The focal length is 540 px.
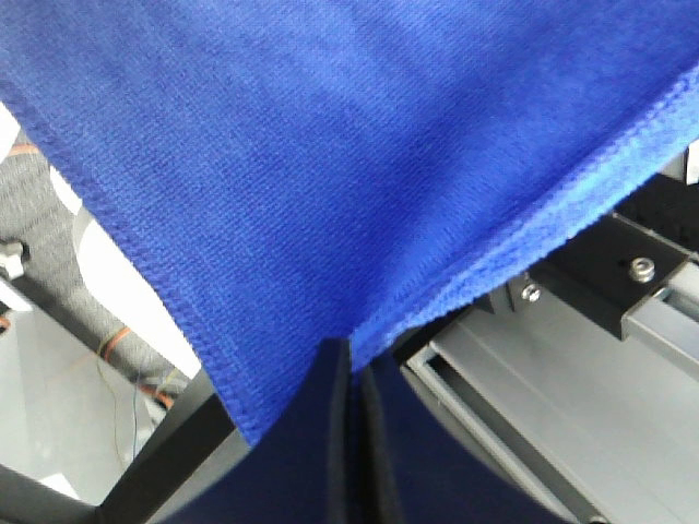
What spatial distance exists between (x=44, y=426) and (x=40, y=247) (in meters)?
0.285

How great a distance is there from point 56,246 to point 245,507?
0.960 meters

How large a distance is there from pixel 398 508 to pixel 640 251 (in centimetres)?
23.5

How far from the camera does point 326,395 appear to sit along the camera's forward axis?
92 millimetres

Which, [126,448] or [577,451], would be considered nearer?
[577,451]

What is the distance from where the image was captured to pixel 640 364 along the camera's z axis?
0.330m

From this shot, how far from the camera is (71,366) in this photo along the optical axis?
3.069ft

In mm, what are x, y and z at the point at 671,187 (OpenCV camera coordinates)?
(237, -37, 399)

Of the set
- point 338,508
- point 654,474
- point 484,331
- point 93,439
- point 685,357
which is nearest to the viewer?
point 338,508

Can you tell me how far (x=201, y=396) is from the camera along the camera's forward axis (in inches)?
11.32

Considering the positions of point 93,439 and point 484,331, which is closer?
point 484,331

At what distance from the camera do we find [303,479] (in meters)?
0.068

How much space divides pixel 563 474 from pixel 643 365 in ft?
0.269

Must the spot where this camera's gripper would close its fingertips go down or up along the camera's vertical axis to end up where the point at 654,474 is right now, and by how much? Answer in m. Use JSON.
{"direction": "down", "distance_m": 0.096}

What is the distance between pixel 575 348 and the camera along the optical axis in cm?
35.1

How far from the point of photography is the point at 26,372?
0.815 meters

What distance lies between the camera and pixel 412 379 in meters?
0.415

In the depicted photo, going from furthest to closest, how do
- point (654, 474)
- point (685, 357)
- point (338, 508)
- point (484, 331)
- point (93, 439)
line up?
1. point (93, 439)
2. point (484, 331)
3. point (654, 474)
4. point (685, 357)
5. point (338, 508)

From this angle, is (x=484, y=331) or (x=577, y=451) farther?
(x=484, y=331)

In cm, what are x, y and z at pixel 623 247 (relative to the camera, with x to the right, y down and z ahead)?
(13.2, 0.4, 26.0)

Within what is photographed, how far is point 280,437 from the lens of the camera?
0.079m

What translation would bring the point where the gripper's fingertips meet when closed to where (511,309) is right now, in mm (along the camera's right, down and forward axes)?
(93, 9, 185)

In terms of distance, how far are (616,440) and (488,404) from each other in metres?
0.085

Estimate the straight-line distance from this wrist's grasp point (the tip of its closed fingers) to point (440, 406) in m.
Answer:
0.319

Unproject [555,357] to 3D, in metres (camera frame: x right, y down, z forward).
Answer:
(0.135, 0.078, 0.353)

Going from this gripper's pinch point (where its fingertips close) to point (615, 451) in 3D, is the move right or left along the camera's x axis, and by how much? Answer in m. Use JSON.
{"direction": "right", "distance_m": 0.152}

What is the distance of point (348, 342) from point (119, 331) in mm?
1054
